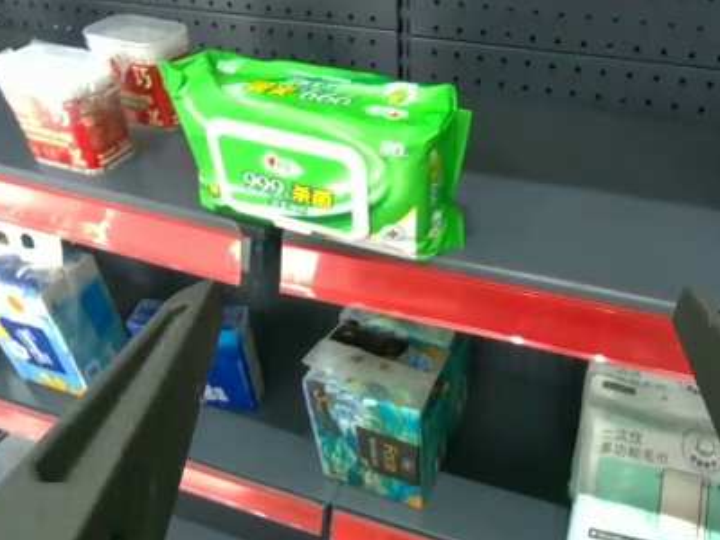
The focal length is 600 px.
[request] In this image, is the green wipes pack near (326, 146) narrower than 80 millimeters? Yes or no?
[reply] no
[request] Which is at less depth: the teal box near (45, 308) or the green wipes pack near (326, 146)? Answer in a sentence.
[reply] Out of the teal box near (45, 308) and the green wipes pack near (326, 146), closest to the camera is the green wipes pack.
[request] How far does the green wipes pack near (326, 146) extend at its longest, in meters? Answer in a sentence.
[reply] From one end to the other, the green wipes pack near (326, 146) is roughly 0.183 meters.
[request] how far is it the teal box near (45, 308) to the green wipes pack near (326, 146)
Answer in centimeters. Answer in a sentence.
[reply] A string stretched from the teal box near (45, 308) to the green wipes pack near (326, 146) would measure 54.1 centimeters.
